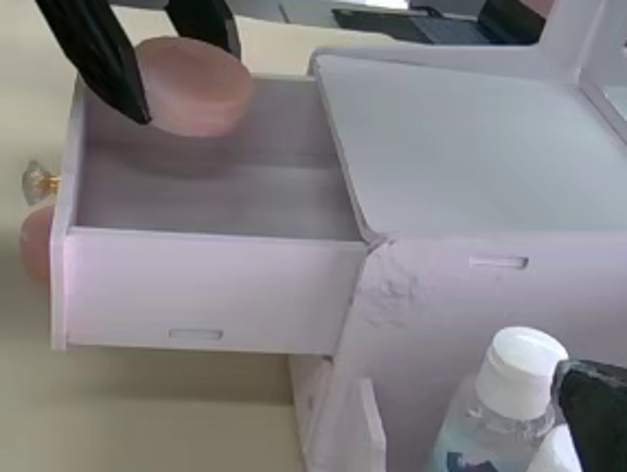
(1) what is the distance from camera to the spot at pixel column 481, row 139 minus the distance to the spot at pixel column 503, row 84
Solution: -0.059 metres
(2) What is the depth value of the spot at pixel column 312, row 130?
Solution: 0.413 metres
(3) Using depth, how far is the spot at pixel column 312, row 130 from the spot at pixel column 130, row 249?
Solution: 0.151 metres
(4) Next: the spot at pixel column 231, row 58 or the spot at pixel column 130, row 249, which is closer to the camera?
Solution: the spot at pixel column 130, row 249
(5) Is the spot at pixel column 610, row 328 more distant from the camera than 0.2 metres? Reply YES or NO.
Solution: YES
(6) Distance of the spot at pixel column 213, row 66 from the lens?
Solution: 0.357 metres
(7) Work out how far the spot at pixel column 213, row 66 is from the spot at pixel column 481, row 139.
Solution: 0.112 metres
